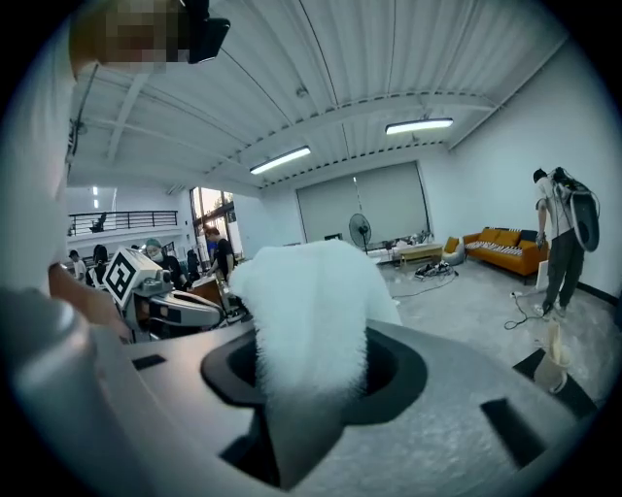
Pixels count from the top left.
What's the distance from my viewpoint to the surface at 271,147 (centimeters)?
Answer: It's about 212.3 centimeters away.
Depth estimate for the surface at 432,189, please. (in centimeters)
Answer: Looks like 294.9 centimeters.
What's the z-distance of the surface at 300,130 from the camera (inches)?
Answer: The depth is 73.2 inches.
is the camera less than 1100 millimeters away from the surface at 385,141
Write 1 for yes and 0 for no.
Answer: 0
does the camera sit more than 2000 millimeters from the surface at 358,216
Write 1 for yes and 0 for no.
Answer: 1
